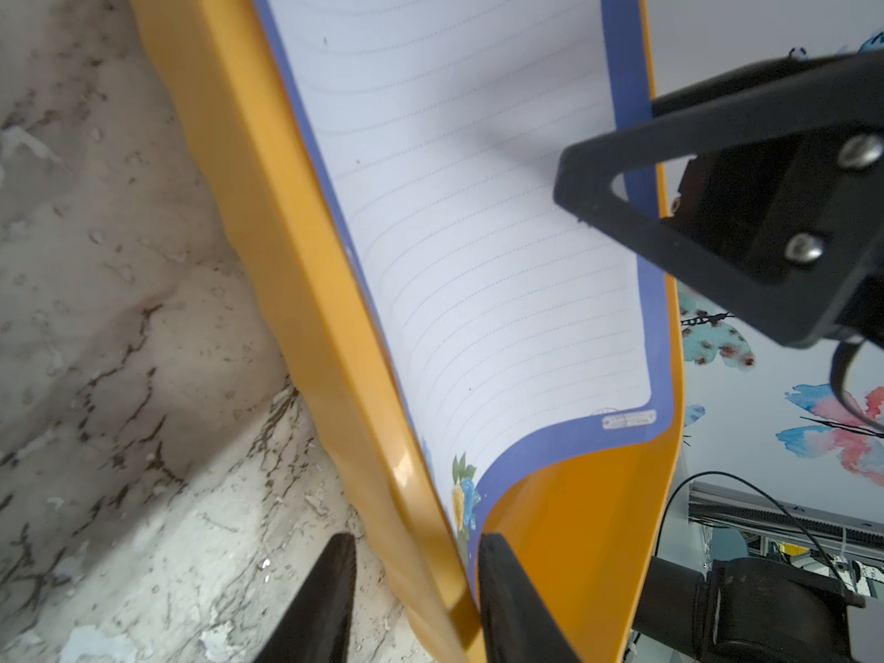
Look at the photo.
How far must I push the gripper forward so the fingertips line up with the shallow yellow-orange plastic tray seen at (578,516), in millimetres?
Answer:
Approximately 88 mm.
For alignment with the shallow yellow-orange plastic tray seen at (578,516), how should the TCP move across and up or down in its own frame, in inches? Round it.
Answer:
4 in right, then 4 in down.
